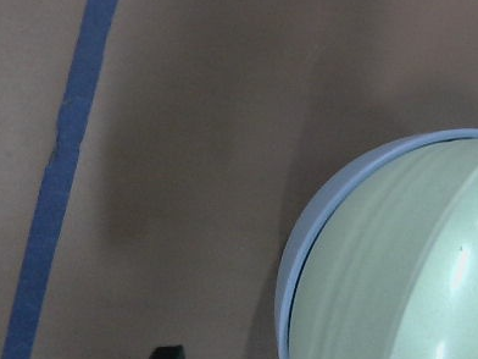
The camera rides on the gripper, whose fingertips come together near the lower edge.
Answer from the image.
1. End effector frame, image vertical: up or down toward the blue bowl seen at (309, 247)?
up
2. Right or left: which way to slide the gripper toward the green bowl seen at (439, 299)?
right
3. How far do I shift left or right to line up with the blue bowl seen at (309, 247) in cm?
left by 1.3 cm
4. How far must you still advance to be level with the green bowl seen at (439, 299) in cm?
approximately 9.2 cm
